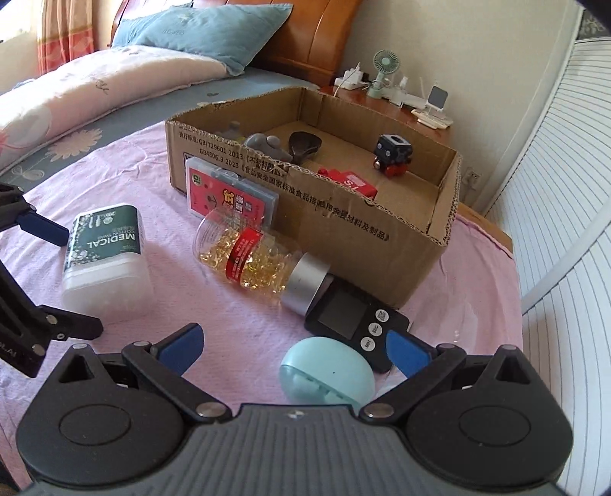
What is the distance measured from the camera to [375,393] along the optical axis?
17.0 centimetres

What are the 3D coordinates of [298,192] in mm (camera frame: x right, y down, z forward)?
(2, -47, 191)

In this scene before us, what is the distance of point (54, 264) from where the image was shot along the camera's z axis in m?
0.182

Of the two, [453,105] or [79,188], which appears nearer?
[79,188]

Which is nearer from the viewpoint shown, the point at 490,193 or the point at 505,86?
the point at 505,86

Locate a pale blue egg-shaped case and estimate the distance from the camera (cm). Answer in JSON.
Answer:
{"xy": [327, 375], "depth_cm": 15.3}

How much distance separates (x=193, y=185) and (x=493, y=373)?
23.7 centimetres

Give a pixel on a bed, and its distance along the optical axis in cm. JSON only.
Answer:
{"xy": [95, 95], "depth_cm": 47.1}

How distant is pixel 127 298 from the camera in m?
0.158

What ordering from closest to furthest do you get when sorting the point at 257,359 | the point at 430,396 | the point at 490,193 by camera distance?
the point at 430,396
the point at 257,359
the point at 490,193

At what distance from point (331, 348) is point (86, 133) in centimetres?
69.6

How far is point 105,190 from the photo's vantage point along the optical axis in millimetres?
253

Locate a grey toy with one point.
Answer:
(267,147)

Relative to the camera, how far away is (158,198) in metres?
0.252

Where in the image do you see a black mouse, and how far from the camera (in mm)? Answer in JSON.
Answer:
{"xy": [303, 143], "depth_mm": 317}

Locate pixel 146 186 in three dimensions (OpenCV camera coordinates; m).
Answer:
(-0.158, -0.079, 0.264)

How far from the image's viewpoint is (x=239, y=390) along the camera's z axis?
15.6 cm

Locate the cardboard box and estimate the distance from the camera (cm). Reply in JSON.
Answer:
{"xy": [382, 228], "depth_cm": 17.3}

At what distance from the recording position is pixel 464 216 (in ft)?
1.138

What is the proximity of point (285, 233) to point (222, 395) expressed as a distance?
0.127 meters

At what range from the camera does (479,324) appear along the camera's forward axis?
0.221 m

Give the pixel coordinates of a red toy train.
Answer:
[351, 181]

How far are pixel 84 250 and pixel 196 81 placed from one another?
0.849 metres
